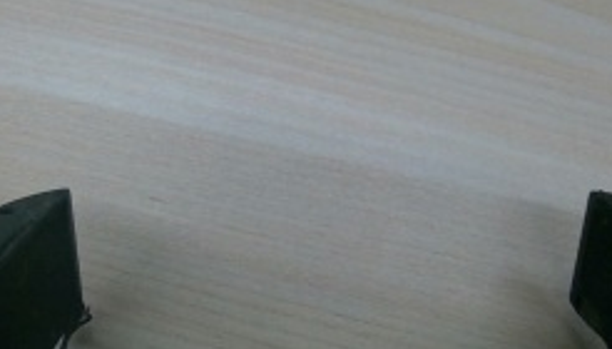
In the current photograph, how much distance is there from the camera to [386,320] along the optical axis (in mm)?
101

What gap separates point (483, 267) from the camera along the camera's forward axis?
10.6cm

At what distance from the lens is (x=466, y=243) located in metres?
0.108

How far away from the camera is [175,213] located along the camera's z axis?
108 mm

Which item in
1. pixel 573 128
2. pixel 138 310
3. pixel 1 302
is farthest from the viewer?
pixel 573 128

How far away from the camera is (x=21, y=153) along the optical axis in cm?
11.3

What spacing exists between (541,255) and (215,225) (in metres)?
0.064

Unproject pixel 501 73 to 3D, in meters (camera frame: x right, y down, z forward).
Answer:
(0.045, -0.023, 0.127)

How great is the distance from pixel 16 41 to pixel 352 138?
83mm

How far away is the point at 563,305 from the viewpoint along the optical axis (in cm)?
10.4

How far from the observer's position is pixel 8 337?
0.064m

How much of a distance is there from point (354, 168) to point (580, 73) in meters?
0.059

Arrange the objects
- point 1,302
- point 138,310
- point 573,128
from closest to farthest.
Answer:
point 1,302 → point 138,310 → point 573,128

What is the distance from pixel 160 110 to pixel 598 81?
10.0 centimetres

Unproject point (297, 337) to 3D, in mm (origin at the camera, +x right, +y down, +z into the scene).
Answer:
(-2, 30, 99)

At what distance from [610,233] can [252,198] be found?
0.063 m

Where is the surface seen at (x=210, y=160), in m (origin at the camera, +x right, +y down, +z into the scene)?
(-0.020, -0.003, 0.114)

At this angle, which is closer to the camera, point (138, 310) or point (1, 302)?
point (1, 302)

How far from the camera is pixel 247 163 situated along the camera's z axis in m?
0.114

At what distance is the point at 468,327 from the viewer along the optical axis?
0.332 ft

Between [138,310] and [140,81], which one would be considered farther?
[140,81]
